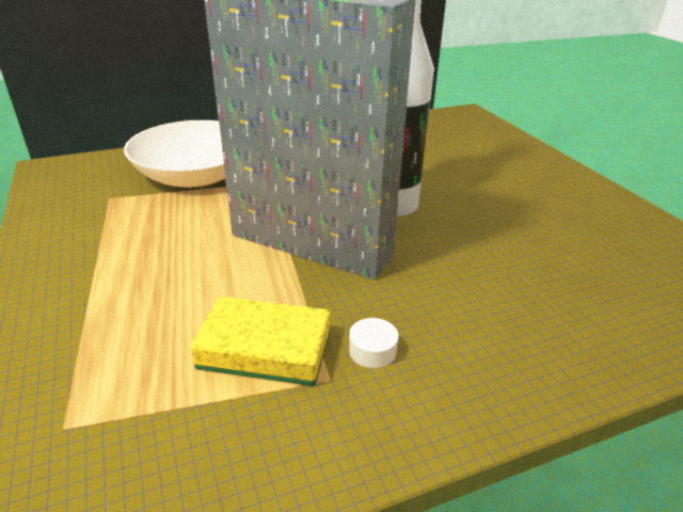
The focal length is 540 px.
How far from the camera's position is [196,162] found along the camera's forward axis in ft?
2.74

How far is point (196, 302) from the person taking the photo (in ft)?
1.84

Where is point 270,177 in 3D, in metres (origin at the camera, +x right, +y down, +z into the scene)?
(-0.078, -0.087, 0.592)

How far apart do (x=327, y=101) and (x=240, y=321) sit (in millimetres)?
223

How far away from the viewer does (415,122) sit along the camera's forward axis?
64.8 centimetres

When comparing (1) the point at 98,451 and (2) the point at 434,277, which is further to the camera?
(2) the point at 434,277

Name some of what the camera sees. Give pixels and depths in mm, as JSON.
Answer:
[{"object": "cylinder", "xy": [372, 342], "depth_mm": 488}, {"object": "bowl", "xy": [179, 153], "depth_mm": 845}, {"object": "sponge", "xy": [263, 340], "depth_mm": 475}]

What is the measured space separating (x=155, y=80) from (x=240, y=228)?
1.714ft

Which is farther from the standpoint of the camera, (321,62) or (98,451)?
(321,62)

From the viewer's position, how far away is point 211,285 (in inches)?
23.08

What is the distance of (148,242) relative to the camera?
25.73 inches

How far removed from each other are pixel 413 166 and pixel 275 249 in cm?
20.5

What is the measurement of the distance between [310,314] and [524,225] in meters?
0.35

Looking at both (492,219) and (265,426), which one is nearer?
(265,426)

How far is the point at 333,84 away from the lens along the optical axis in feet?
1.64

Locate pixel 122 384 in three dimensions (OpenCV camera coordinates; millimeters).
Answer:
(-192, 113, 468)

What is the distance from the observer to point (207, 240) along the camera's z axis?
0.66 meters

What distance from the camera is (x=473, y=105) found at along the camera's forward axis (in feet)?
3.59
